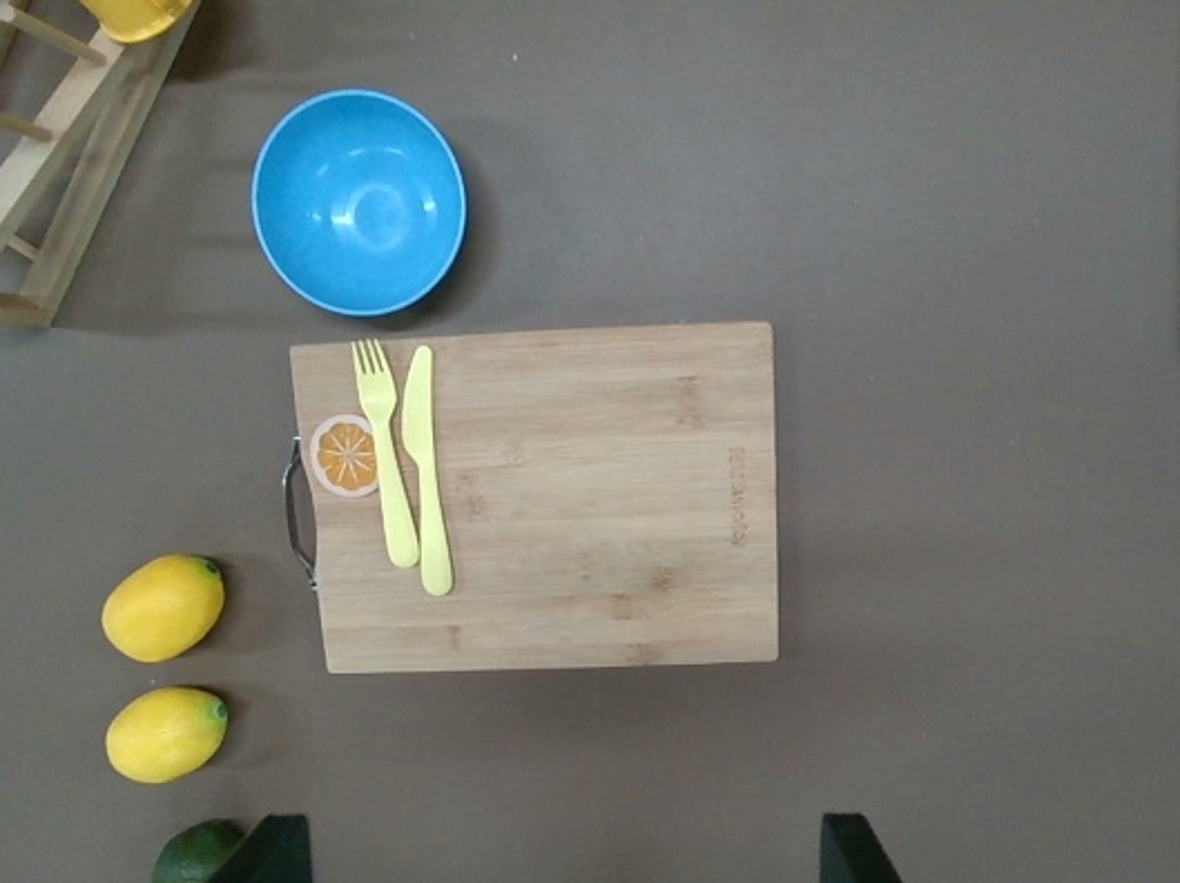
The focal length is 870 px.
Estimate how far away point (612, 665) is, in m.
0.621
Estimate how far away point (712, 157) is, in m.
0.569
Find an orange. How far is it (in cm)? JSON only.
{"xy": [340, 447], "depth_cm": 59.7}
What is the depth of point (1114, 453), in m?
0.594
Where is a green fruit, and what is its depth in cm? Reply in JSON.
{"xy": [201, 848], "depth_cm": 62.8}
